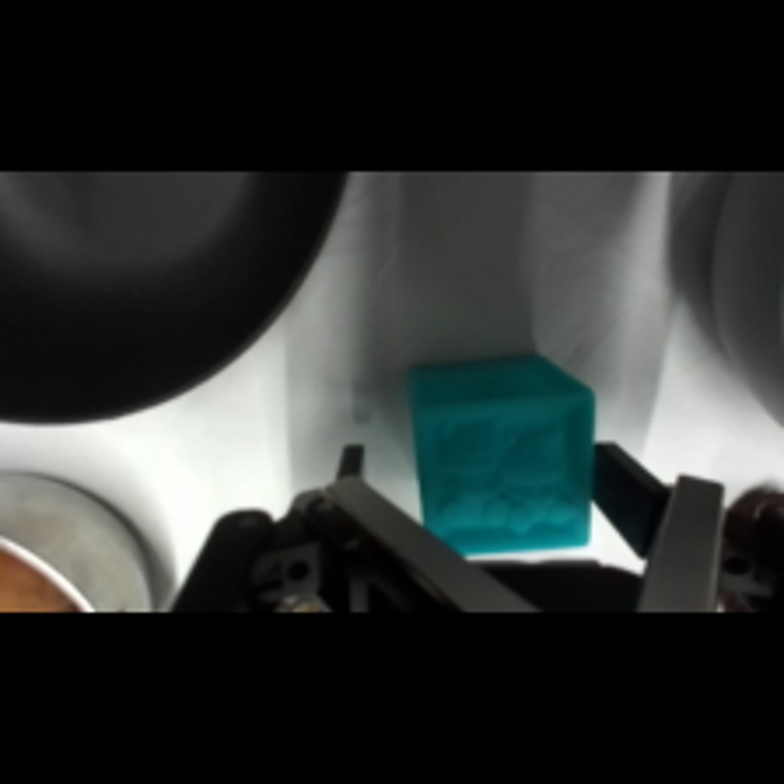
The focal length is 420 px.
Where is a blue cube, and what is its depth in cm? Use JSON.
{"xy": [502, 456], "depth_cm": 13.8}
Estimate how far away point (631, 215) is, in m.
0.160
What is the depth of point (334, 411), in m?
0.181
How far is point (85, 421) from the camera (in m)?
0.116
